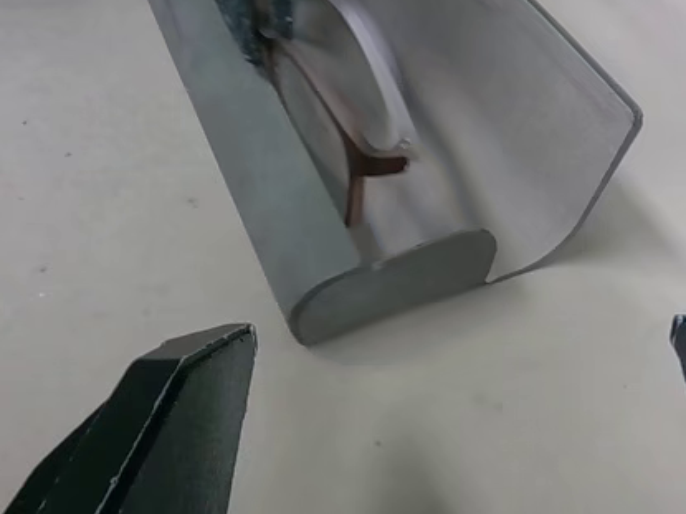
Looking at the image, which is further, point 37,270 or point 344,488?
point 37,270

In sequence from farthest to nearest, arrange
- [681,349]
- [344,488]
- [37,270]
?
[37,270] > [344,488] > [681,349]

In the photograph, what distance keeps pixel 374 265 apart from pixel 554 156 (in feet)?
0.215

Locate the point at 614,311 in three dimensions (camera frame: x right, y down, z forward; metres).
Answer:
(0.076, 0.015, 0.179)

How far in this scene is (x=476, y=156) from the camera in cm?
20.2

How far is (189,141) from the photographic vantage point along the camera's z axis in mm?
204

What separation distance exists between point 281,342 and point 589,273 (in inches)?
3.58

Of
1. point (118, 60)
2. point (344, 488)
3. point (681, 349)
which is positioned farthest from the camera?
point (118, 60)

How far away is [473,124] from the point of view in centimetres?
20.4

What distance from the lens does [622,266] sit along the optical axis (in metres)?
0.188

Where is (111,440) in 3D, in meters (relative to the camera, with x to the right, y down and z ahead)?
(-0.023, 0.019, 0.067)

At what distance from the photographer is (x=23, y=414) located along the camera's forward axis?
5.91 inches

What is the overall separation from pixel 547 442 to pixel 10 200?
6.18 inches

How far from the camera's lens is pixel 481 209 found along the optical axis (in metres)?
0.194

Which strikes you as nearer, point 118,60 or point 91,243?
point 91,243

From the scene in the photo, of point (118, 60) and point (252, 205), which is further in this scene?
point (118, 60)

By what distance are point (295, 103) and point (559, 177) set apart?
0.076 meters

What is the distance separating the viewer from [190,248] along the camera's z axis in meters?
0.181

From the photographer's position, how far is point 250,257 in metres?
0.181

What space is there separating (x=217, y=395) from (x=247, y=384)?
1.7 cm

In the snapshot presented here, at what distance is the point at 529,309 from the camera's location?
0.582 feet

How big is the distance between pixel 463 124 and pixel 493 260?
49mm

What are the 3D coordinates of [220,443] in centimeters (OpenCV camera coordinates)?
(-1.7, 2.5, 8.9)
